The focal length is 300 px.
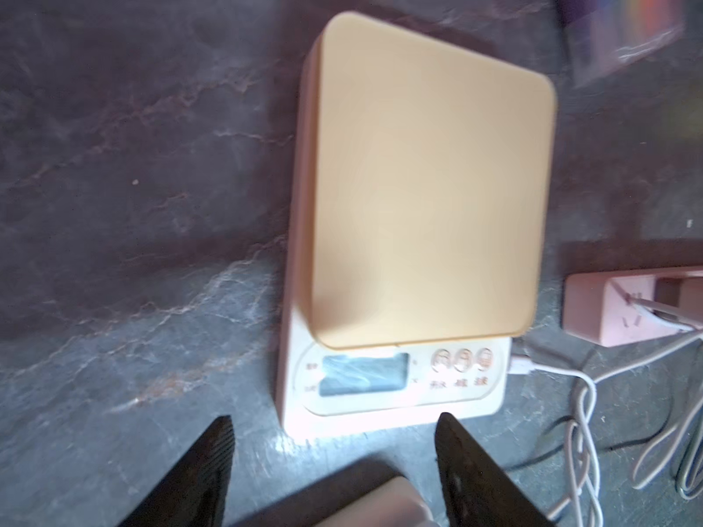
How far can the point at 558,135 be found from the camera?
21.1 cm

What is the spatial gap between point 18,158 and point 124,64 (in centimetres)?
5.2

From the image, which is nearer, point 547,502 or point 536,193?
point 536,193

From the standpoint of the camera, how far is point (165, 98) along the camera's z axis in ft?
0.393

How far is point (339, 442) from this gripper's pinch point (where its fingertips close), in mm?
83

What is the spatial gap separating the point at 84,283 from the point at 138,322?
0.082 feet

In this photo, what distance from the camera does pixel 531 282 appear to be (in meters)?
0.164

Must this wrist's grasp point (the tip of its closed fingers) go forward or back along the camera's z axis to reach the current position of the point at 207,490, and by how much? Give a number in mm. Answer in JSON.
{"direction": "back", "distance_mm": 19}

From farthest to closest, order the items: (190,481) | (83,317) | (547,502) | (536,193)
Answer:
(547,502), (536,193), (83,317), (190,481)

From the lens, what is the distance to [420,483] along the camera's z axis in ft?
0.627

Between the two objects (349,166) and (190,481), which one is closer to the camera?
(190,481)

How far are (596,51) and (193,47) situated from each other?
23.8 centimetres

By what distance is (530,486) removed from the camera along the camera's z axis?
0.234 metres

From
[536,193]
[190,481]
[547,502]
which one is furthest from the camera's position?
[547,502]

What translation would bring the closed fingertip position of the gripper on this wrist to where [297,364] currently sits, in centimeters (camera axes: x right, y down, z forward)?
(-1.9, -0.7, 3.7)

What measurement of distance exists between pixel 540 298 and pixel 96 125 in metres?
0.269

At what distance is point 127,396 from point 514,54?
0.899ft

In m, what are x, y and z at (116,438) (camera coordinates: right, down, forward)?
(-0.103, 0.072, 0.124)

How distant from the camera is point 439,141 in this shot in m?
0.133

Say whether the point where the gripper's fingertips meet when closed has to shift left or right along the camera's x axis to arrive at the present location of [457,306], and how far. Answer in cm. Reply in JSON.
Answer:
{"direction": "right", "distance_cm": 5.6}

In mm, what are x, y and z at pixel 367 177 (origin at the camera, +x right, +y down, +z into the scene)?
(6, -33, 122)

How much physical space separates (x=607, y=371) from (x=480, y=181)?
22.1cm

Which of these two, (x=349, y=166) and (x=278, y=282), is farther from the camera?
(x=278, y=282)

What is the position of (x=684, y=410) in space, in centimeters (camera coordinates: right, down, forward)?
(32.6, 13.5, 31.3)

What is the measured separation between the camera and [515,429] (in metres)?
0.222

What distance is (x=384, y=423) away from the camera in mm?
154

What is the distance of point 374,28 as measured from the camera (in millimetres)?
118
